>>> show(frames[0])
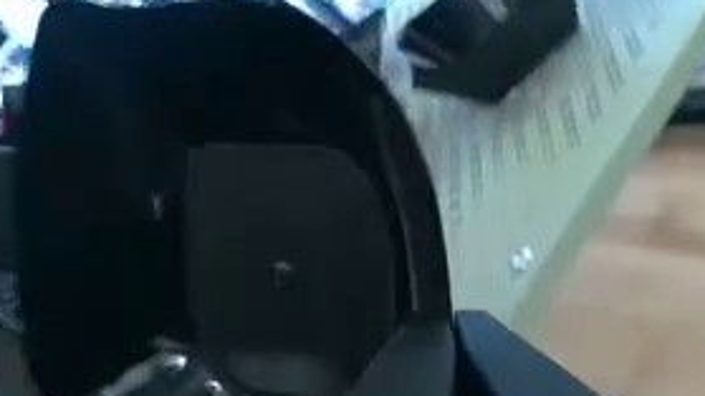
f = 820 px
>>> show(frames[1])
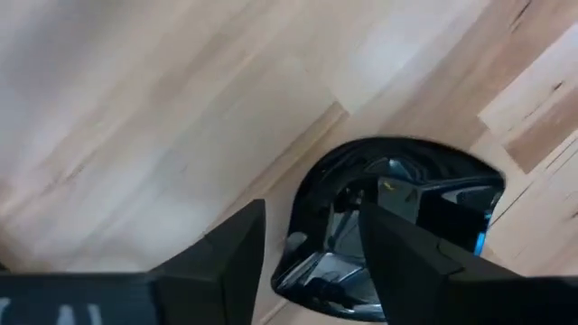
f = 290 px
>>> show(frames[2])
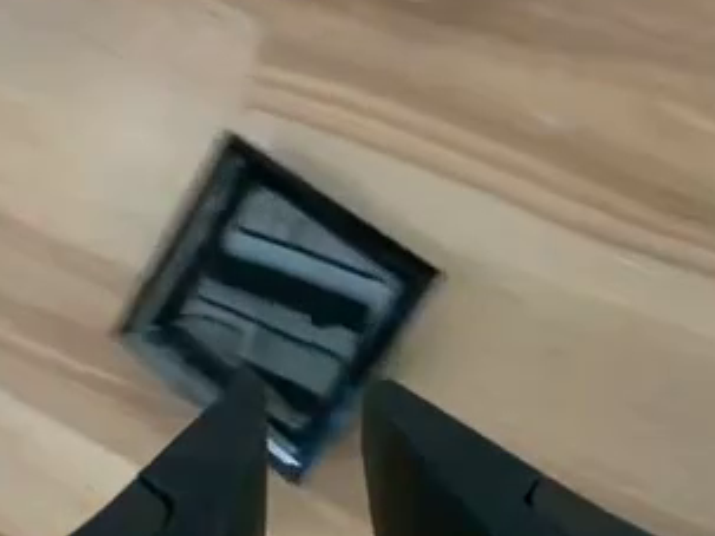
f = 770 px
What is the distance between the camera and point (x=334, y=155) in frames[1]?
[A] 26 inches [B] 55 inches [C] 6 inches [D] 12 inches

C

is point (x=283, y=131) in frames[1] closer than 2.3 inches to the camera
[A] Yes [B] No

B

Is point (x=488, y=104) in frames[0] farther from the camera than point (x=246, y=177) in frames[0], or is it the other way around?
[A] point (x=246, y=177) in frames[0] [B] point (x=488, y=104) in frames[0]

B

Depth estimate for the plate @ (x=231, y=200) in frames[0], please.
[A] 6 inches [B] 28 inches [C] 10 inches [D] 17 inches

A

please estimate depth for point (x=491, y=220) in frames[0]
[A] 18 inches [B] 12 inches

B

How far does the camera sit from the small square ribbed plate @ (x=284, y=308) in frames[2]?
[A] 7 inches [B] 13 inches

A

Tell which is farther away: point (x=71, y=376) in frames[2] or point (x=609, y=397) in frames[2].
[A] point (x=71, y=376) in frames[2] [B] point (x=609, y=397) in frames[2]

A

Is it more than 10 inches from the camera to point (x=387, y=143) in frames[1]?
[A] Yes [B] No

B

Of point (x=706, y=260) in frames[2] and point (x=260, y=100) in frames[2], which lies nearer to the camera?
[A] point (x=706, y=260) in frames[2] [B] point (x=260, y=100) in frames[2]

A

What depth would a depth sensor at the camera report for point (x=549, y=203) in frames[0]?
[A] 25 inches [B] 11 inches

B

